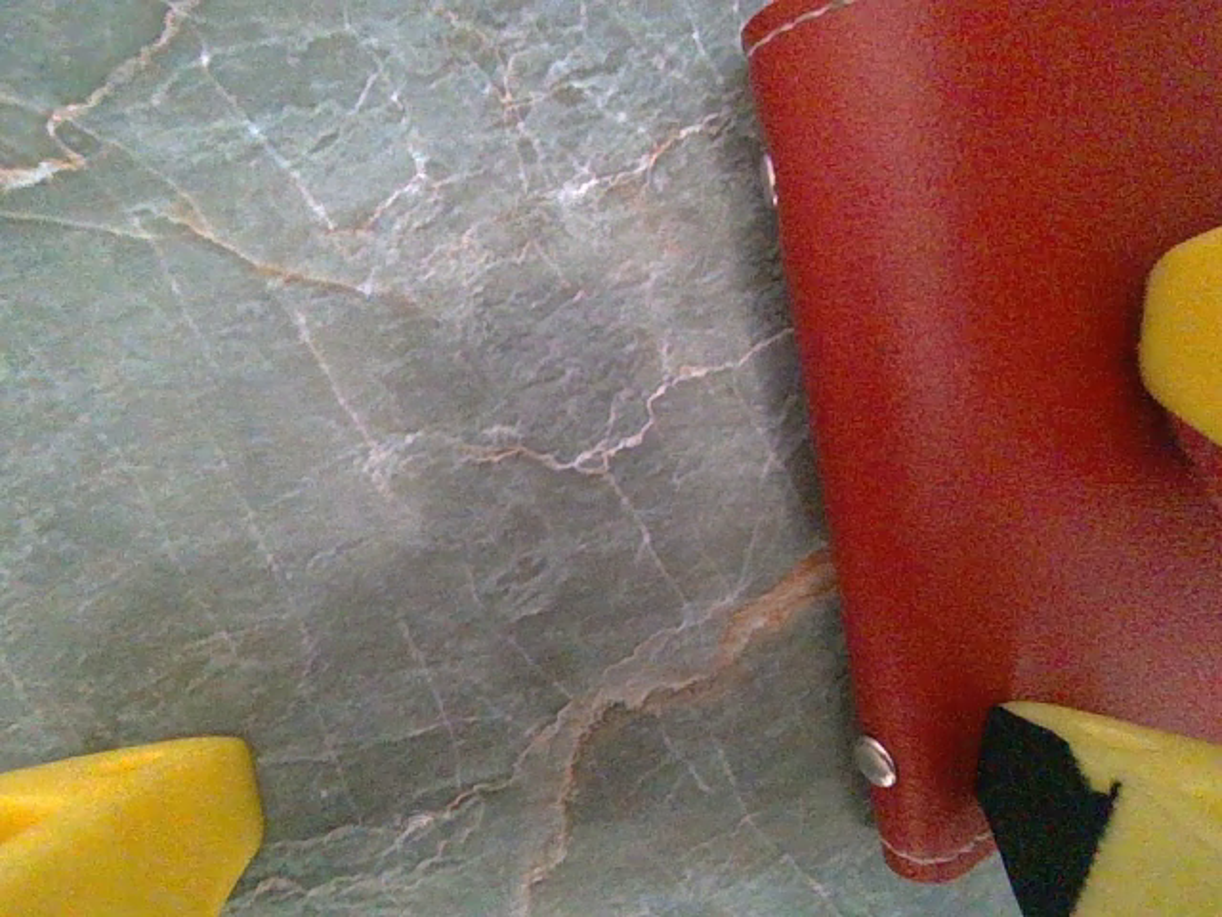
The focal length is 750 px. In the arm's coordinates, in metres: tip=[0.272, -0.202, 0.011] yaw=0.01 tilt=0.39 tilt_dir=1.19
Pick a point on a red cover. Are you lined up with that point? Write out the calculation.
Red cover: at (990, 163)
Where the gripper would land: (607, 725)
Gap right in the image ≈ 0.040 m
Gap up in the image ≈ 0.067 m
Image right, in the arm's axes = (cos(yaw), sin(yaw)) = (cos(0.01), sin(0.01)) = (1.000, 0.010)
Image up, in the arm's axes = (-sin(yaw), cos(yaw)) = (-0.010, 1.000)
Move = gap right * image right + gap up * image up = 0.040 * (1.000, 0.010) + 0.067 * (-0.010, 1.000) = (0.039, 0.067) m
Goal = tip + move = (0.272, -0.202) + (0.039, 0.067) = (0.311, -0.135) m
Length of the move = sqrt(0.039^2 + 0.067^2) = 0.078 m
Lined up (within 0.02 m)? 0.078 >= 0.02, so no
